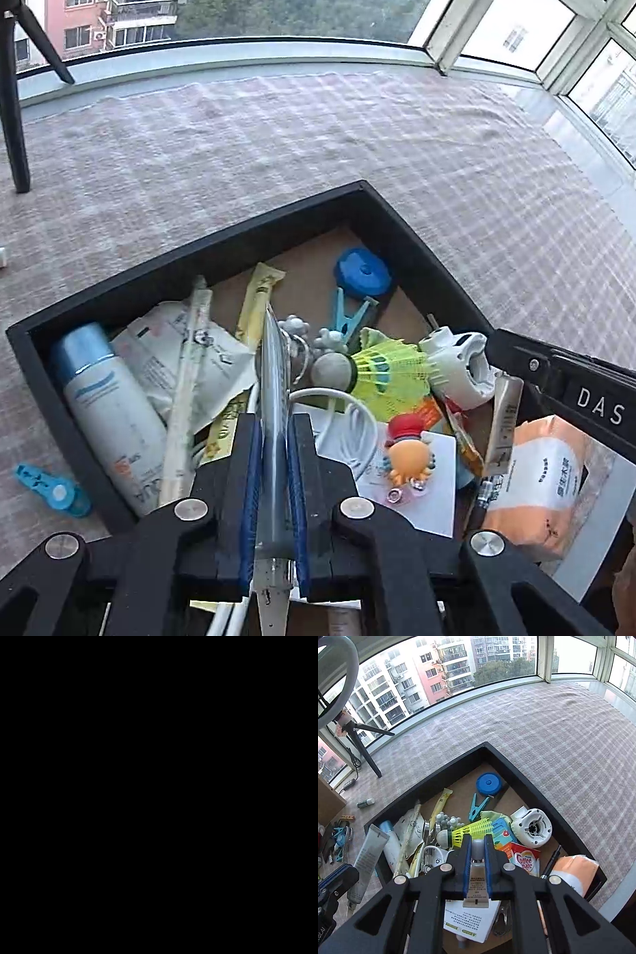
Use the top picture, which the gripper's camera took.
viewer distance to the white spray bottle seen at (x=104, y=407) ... 8.5 inches.
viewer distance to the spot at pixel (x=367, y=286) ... 13.9 inches.
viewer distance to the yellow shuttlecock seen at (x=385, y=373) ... 10.4 inches.
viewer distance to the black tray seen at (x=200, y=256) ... 11.0 inches.
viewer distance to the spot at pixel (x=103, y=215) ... 12.3 inches.
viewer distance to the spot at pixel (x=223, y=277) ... 12.5 inches.
